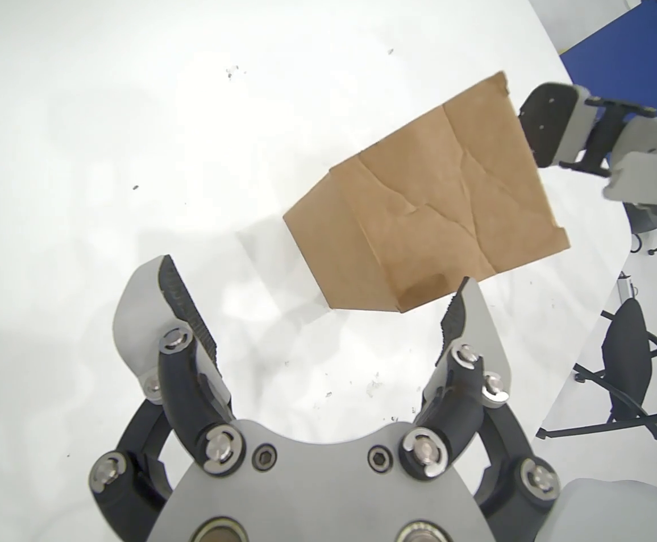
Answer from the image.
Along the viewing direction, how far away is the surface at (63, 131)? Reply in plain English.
Relative to the camera, the surface at (63, 131) sits at a depth of 0.147 m.
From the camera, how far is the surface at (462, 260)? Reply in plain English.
From where the picture was taken, the surface at (462, 260) is about 0.130 m away.
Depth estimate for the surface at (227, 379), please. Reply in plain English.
The range from the camera to the surface at (227, 379) is 0.174 m.
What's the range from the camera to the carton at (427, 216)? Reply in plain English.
Measured from the camera, the carton at (427, 216) is 0.129 m away.
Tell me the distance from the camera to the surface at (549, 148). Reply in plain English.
Measured from the camera, the surface at (549, 148) is 0.193 m away.
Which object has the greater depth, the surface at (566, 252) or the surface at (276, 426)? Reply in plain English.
Given the surface at (566, 252) and the surface at (276, 426), the farther one from the lens is the surface at (566, 252).
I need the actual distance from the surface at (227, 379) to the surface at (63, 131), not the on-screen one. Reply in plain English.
The real-world distance between the surface at (227, 379) and the surface at (63, 131) is approximately 0.181 m.
